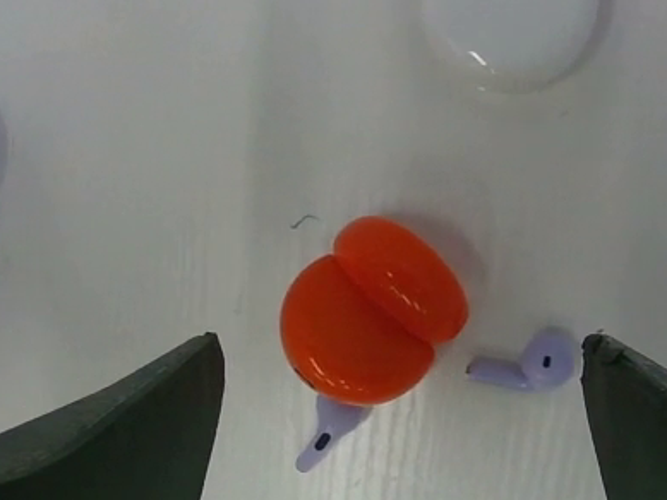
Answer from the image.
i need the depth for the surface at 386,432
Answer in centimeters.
21.6

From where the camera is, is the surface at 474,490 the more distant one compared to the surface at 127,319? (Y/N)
N.

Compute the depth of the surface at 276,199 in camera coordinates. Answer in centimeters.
22.7

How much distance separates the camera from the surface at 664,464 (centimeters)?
9.7

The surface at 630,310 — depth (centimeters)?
18.7

